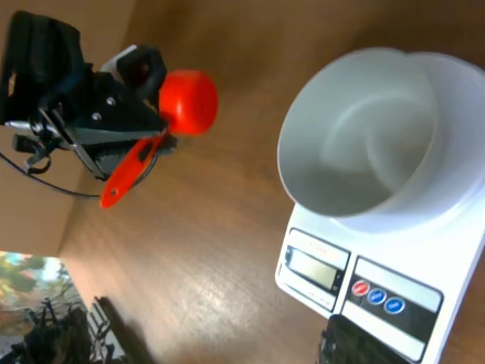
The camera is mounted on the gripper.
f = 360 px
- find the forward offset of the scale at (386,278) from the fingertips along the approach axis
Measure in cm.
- 15.0 centimetres
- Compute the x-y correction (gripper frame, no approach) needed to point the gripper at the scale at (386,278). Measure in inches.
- Right 5.2 inches / down 3.8 inches
